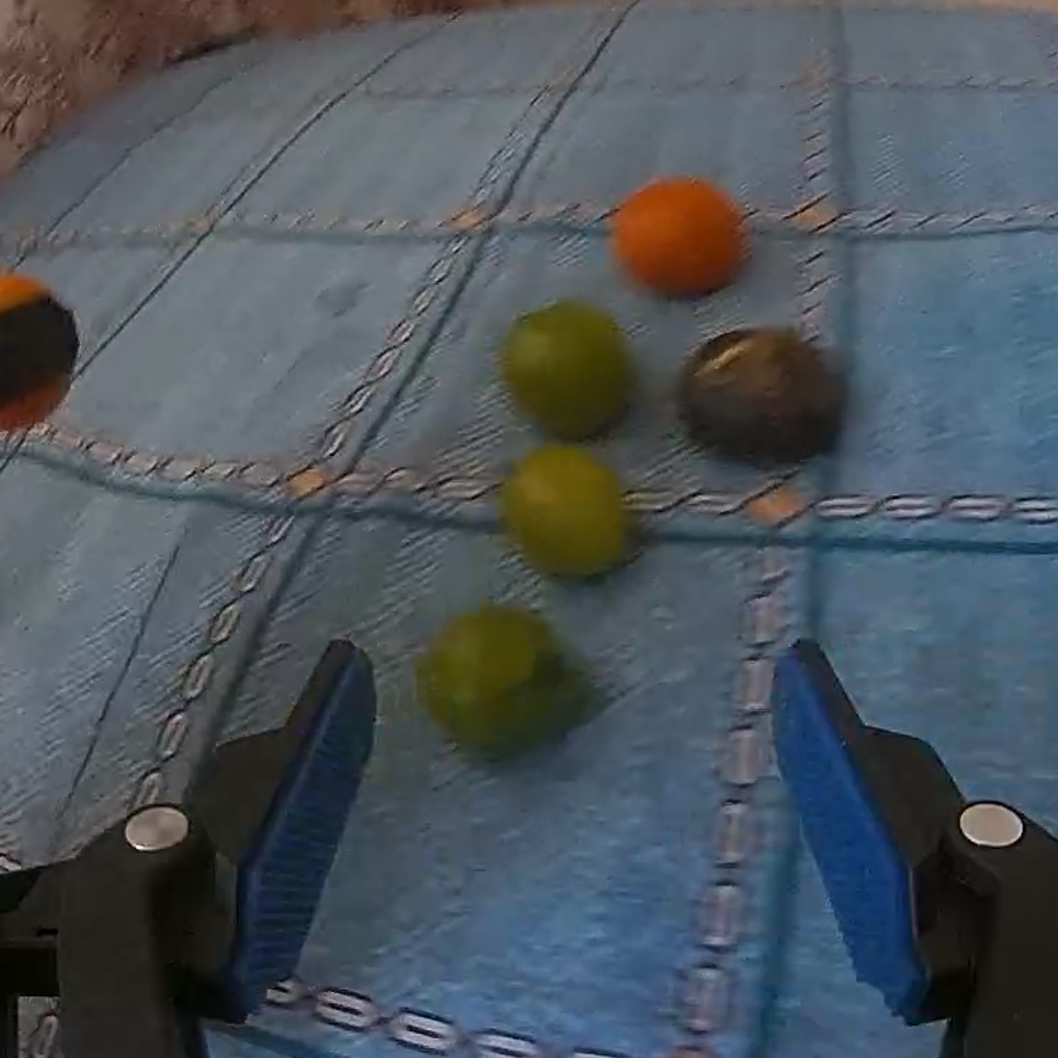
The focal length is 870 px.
Before the grasp: does the green fruit at pixel (563, 364) fit within a 0.06 meters grip aperture? Return a boolean.
Answer: True
Please tell me the depth of the small orange at pixel (681, 236) as seen from the camera. A rough figure will do.
Answer: 0.25 meters.
Grasp planning: width of the small orange at pixel (681, 236)? A rough figure will do.
Answer: 0.04 meters.
How far apart, point to point, are the small orange at pixel (681, 236) and the green fruit at pixel (563, 364)? A rough figure will do.
Answer: 0.06 meters.
